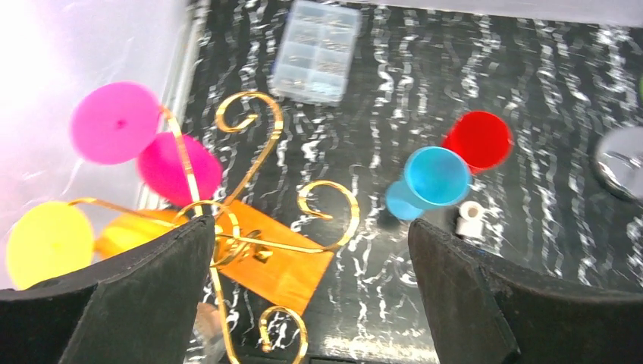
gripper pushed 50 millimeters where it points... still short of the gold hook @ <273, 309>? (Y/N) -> Y
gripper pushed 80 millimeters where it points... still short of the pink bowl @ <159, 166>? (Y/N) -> Y
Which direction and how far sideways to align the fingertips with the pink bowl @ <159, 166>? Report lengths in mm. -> 161 left
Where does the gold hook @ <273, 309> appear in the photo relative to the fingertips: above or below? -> below
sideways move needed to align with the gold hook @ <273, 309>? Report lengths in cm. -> 6.8 left
